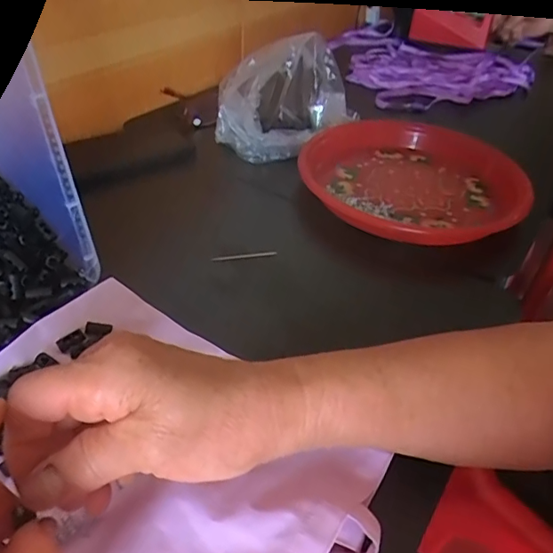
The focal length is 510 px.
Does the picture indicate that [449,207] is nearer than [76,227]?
No

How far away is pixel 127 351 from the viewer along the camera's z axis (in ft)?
0.684

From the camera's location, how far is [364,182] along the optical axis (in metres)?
0.558

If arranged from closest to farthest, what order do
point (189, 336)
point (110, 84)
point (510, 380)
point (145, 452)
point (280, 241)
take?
point (145, 452), point (510, 380), point (189, 336), point (280, 241), point (110, 84)

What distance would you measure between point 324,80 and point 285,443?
0.463 metres

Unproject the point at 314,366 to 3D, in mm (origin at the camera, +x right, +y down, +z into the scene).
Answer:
(19, 45, 252)

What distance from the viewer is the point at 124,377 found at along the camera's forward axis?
0.202m

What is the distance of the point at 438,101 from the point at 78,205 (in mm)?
574

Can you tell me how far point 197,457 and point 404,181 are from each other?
1.416 feet

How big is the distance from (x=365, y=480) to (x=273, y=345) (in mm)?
140

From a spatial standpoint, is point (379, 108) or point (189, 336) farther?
point (379, 108)

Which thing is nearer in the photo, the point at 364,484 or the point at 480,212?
the point at 364,484

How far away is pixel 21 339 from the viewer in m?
0.338

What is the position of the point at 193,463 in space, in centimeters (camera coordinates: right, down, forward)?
(-3.4, 7.7, 20.8)

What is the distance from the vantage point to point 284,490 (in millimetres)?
267

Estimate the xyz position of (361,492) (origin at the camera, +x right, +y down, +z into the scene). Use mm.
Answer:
(47, 120, 284)

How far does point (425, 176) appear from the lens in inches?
22.65

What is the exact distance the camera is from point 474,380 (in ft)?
0.881

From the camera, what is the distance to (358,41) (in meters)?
0.931

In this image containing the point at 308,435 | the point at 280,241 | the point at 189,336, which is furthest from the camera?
the point at 280,241

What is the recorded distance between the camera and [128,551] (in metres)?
0.243

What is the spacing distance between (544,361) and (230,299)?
9.04 inches
